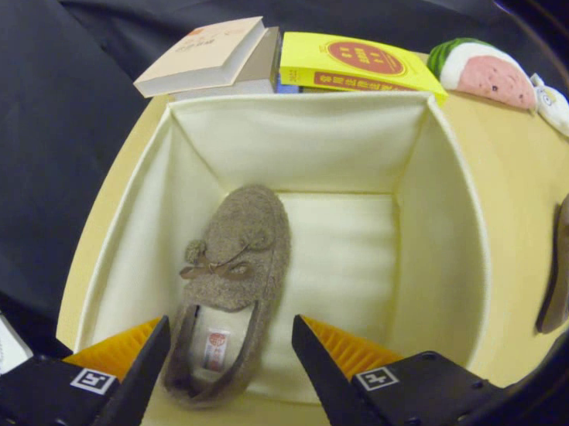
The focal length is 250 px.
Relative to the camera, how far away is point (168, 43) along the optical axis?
21.21 inches

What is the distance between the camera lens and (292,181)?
0.806ft

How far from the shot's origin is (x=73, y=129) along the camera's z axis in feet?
1.70

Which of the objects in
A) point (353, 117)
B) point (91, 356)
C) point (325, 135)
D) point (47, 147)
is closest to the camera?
point (91, 356)

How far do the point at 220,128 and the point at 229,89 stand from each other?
185mm

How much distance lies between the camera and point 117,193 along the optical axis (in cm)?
32.7

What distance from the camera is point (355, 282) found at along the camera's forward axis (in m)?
0.23

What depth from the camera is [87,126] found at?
1.841 feet

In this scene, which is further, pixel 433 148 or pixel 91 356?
pixel 433 148

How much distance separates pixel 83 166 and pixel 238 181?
2.265ft

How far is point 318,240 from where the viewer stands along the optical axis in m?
0.25

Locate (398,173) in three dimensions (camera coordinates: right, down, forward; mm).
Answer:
(107, -41, 212)

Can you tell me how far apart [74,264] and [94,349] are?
31.5 centimetres

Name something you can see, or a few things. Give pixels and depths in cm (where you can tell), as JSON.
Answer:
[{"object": "storage box", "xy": [451, 238]}, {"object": "yellow book", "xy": [354, 64], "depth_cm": 31.0}, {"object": "beige book", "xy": [207, 52], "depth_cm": 30.3}, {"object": "small white plush", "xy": [557, 108]}, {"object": "pale yellow table", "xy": [517, 161]}, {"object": "watermelon-slice plush", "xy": [482, 73]}]

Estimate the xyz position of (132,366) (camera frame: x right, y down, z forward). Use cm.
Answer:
(-6.0, 7.7, 7.1)

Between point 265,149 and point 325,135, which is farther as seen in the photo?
point 265,149

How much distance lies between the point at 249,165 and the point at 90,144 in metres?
0.72

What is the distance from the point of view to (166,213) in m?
0.17
